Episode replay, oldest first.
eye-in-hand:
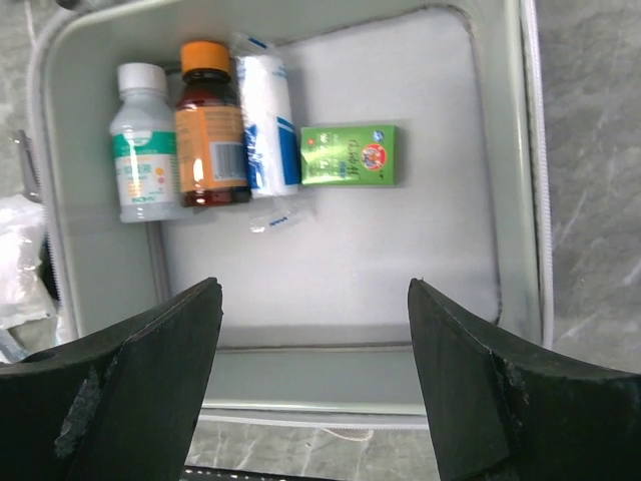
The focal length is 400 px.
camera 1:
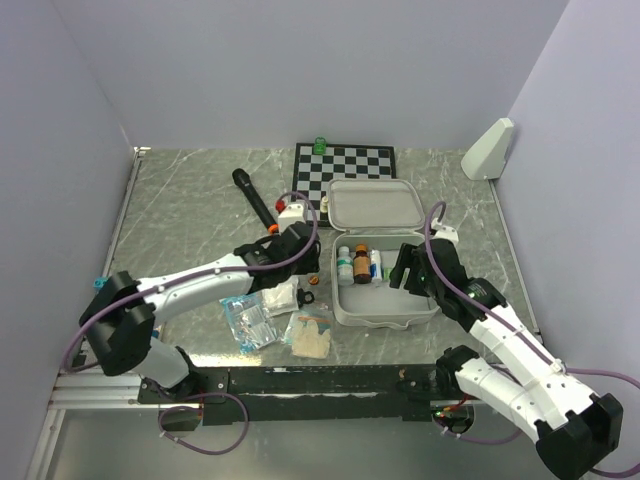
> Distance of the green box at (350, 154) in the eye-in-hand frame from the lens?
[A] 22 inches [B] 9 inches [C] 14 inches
B
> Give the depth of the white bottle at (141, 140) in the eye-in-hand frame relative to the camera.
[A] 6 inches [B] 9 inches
B
